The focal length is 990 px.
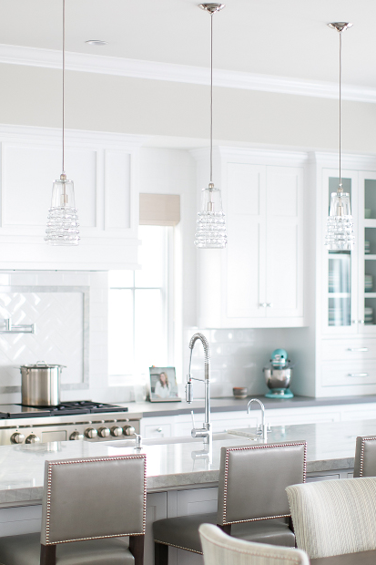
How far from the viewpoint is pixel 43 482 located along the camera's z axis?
348 cm

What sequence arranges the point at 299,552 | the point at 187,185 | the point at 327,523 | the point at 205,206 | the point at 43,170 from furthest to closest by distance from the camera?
1. the point at 187,185
2. the point at 43,170
3. the point at 205,206
4. the point at 327,523
5. the point at 299,552

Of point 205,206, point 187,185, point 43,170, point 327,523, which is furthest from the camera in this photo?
point 187,185

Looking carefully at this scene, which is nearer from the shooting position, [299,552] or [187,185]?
[299,552]

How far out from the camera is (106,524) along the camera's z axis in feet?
11.1

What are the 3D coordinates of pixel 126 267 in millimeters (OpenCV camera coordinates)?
(-368, -90, 5883)

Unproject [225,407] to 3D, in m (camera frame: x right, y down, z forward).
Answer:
(0.23, 0.78, 6.18)

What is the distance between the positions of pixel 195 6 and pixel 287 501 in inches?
89.2

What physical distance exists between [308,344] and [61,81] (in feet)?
8.16

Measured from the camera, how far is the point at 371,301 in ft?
22.8

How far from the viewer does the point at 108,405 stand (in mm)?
5794

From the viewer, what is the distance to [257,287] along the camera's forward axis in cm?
654

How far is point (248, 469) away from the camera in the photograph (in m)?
3.61

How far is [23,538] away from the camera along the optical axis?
3.57m

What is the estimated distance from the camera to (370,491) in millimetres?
3167

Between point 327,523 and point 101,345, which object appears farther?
point 101,345

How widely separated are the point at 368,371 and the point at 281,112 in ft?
6.36

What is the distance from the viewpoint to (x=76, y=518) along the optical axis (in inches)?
130

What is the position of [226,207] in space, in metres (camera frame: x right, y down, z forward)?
(0.25, -0.49, 6.40)

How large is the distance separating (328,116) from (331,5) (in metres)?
2.00

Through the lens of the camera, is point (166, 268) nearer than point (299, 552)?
No

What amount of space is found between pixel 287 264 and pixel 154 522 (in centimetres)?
303

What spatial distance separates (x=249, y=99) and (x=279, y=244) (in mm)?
1029
